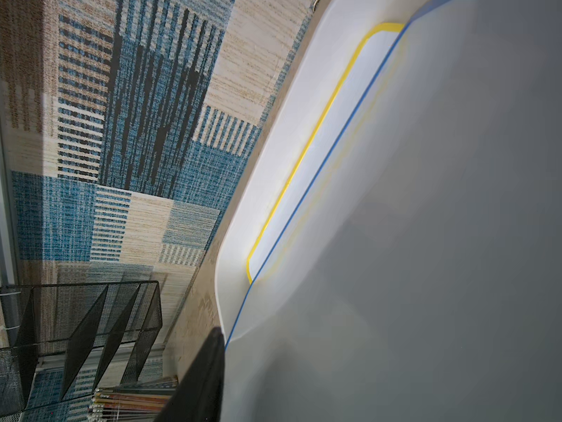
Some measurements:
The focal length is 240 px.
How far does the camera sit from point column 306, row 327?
Estimated at 24.6 cm.
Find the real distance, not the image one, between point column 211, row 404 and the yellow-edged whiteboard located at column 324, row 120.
They're about 25.2 cm apart.
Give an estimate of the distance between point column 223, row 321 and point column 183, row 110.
About 33.6 cm apart.
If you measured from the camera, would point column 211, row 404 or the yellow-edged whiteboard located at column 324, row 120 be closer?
That would be point column 211, row 404.
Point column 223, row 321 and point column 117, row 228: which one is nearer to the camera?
Point column 223, row 321 is nearer the lens.
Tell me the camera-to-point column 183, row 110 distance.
41.0 cm.
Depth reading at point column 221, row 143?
The depth is 47.1 cm.
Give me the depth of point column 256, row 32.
It's roughly 37.7 cm from the lens.
